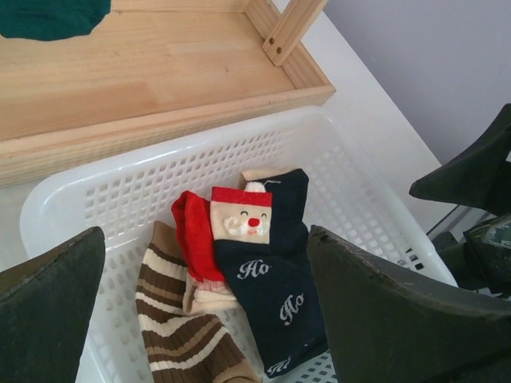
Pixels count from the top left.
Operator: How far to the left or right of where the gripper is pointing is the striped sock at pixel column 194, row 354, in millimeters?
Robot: 10 millimeters left
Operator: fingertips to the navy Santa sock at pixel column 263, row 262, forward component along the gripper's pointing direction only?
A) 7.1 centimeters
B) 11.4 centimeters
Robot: A
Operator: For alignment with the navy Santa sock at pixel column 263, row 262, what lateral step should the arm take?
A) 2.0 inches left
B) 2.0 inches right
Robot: B
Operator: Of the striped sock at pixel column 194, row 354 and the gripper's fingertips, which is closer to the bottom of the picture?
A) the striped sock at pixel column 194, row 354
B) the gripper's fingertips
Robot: A
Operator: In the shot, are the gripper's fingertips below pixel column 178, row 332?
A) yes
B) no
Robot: B
